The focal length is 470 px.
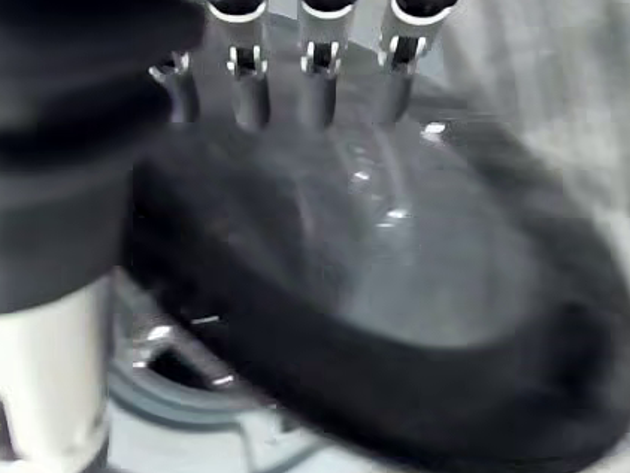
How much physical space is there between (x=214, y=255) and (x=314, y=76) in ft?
0.240

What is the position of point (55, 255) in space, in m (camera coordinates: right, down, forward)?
(-0.037, 0.003, 0.067)

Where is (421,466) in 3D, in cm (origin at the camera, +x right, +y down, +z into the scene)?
(3.5, 7.5, 15.5)

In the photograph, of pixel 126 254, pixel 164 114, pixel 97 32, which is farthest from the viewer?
pixel 126 254

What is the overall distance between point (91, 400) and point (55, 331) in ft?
0.089

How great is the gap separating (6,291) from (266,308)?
0.111 metres

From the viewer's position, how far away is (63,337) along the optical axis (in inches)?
3.11

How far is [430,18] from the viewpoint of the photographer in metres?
0.122

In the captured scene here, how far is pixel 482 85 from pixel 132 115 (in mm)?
748

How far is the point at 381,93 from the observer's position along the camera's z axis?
0.533 feet

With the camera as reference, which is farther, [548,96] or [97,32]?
[548,96]

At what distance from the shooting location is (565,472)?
0.580ft

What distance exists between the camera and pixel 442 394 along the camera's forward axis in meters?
0.185

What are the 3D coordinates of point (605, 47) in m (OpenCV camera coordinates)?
(0.391, -0.256, 0.624)

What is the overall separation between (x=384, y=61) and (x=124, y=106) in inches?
4.09

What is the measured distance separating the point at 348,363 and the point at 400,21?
0.118 m

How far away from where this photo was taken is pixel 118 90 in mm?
61

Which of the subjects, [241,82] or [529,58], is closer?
[241,82]

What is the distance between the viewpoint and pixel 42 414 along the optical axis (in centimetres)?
8.9

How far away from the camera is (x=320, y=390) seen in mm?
159

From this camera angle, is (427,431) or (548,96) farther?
(548,96)

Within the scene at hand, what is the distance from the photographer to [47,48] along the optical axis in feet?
0.158

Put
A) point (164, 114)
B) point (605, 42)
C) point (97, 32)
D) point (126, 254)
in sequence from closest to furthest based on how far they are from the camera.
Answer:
point (97, 32)
point (164, 114)
point (126, 254)
point (605, 42)
